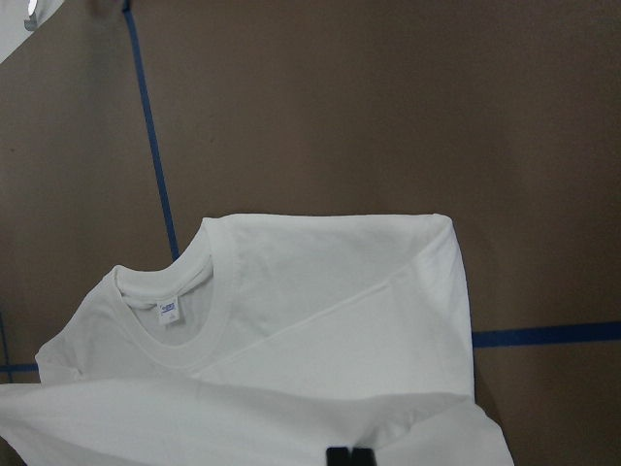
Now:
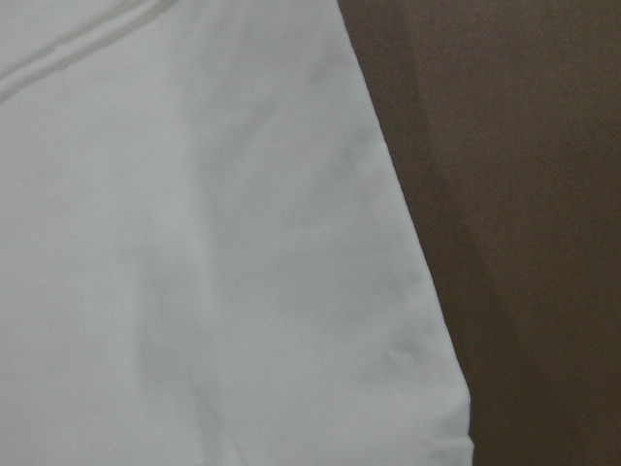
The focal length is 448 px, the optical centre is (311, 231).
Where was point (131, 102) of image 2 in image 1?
[349, 373]
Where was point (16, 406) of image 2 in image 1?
out of view
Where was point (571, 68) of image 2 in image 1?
out of view
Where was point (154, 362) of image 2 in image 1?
out of view
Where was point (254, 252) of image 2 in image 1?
out of view
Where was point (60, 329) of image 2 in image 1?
out of view
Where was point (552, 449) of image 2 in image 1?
out of view
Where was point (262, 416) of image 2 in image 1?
out of view
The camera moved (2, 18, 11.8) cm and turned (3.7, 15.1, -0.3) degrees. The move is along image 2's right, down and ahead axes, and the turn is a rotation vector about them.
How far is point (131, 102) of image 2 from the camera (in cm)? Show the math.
In image 1: (349, 373)
Lens distortion: small
Corrected for the turn = (349, 373) rotated by (-3.7, -15.1, 0.3) degrees = (229, 408)
Shift in y = 408 − 102 = 306 px
Pixels from centre = 408 − 231 = 177 px
Depth = (focal length × move down − pixels from centre × move ahead) / shift = (448 × 18 − 177 × 11.8) / 306 = (8064 − 2088.6) / 306 = 5975.4 / 306 = 19.5 cm
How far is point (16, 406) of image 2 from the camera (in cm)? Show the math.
In image 1: out of view, so can't triangulate
Estimated depth ≈ 21.4 cm
